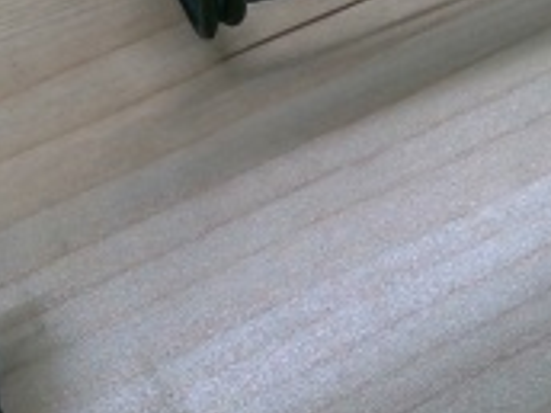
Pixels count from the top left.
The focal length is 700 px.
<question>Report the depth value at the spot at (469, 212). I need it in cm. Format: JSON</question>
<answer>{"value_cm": 11.0}</answer>
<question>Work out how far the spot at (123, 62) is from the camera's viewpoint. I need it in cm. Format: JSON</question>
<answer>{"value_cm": 12.0}</answer>
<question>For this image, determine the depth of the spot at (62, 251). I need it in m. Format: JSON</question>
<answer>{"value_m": 0.105}</answer>
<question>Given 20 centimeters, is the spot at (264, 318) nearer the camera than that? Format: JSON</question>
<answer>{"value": true}</answer>
